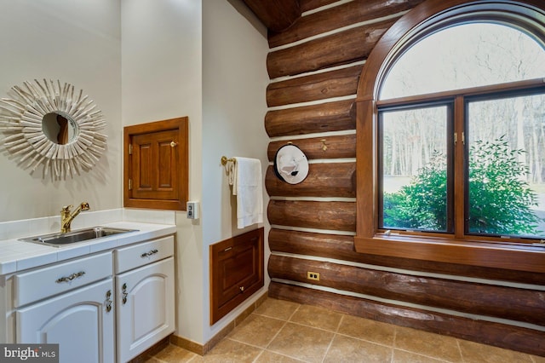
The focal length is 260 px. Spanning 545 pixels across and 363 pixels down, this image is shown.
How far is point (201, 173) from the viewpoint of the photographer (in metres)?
1.94

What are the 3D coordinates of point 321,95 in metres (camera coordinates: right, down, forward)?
(0.50, -0.87, 2.59)

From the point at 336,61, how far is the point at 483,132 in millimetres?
1407

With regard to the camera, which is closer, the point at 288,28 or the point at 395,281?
the point at 395,281

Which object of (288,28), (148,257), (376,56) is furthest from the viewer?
(288,28)

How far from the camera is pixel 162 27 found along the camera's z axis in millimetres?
2143

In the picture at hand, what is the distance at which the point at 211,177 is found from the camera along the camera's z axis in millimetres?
2033

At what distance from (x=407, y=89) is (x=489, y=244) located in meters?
1.45

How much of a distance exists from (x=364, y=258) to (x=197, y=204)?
1.61 meters

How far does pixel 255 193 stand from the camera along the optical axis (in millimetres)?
2410

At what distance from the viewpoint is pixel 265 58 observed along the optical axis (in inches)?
113

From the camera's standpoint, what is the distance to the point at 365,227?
2309mm

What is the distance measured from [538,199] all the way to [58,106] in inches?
147

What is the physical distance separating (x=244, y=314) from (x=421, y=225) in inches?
72.2

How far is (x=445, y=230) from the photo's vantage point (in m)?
2.21

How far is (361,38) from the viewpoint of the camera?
2.38m

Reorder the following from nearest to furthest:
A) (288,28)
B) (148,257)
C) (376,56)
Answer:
(148,257), (376,56), (288,28)

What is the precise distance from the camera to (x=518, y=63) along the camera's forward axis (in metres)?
2.00

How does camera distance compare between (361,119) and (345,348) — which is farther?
(361,119)

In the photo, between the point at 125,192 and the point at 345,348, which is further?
the point at 125,192

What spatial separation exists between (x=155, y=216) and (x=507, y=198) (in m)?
2.89

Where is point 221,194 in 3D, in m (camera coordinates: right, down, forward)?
(-0.43, 0.11, 2.16)

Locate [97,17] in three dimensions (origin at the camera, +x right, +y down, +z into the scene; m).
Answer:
(-1.53, -1.43, 2.23)
